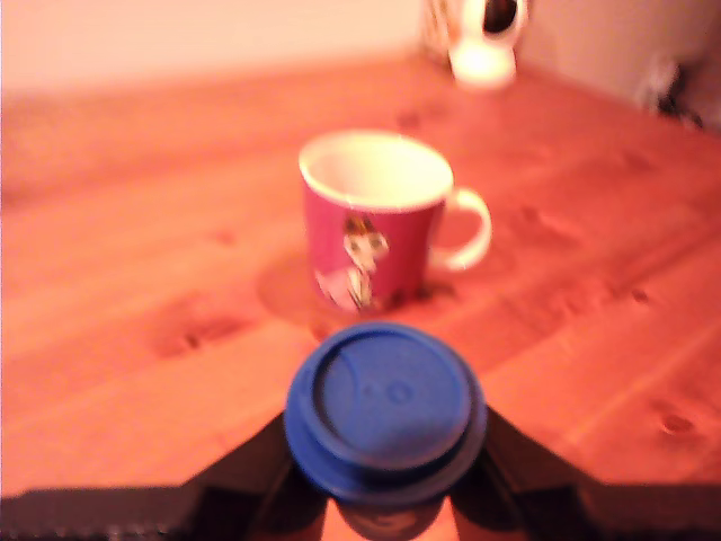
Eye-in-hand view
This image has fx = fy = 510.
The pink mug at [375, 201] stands 80 millimeters high.
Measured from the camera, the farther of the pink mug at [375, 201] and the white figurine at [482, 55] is the white figurine.
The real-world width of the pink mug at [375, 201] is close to 99 millimeters.
